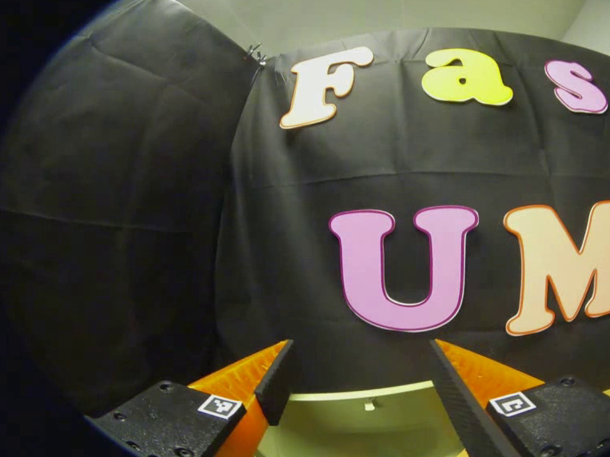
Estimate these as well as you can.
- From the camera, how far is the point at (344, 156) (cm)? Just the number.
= 55.4
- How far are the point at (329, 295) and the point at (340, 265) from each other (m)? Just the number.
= 0.079
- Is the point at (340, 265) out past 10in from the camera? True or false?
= True
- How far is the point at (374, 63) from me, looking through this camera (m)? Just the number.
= 0.552
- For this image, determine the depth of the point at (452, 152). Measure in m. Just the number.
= 0.439
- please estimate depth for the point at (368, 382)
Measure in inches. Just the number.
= 18.8
